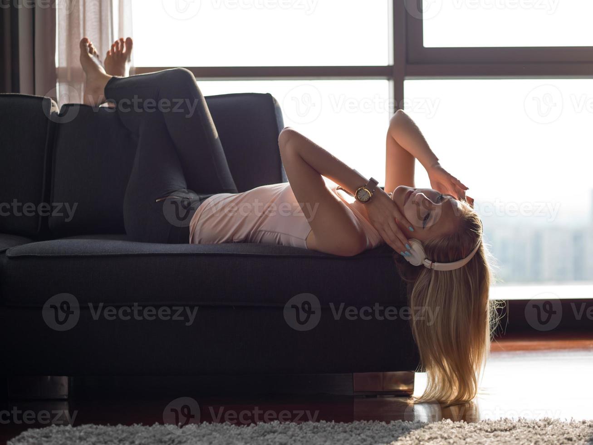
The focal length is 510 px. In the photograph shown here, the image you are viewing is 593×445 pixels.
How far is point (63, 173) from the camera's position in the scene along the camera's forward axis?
7.00 feet

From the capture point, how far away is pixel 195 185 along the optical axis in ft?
6.37

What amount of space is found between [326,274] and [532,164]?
6.25ft

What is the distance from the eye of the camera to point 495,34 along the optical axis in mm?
2867

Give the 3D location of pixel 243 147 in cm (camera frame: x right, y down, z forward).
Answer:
(-23, -33, 225)

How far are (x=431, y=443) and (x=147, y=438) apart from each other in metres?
0.64

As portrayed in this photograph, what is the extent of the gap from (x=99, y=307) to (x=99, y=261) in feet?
0.43

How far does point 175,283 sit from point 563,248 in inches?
92.6

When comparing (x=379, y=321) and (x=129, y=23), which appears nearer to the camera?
(x=379, y=321)

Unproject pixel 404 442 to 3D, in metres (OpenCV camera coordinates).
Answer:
(0.24, 0.49, 1.15)

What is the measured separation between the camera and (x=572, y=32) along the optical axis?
9.41 feet

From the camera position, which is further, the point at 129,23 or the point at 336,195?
the point at 129,23

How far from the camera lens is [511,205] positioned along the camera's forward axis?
8.99 feet

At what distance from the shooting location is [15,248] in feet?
5.08

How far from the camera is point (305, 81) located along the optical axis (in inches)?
114

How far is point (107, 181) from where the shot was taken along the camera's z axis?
6.97 feet

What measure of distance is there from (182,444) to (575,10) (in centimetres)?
306

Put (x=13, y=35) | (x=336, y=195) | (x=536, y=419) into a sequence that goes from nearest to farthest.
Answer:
(x=536, y=419), (x=336, y=195), (x=13, y=35)

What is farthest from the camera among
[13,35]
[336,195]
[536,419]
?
[13,35]

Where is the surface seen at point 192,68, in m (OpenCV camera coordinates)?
(-0.57, -0.85, 2.83)

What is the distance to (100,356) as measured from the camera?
1.47 metres

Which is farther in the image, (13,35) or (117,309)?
(13,35)

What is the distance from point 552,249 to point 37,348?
263 cm
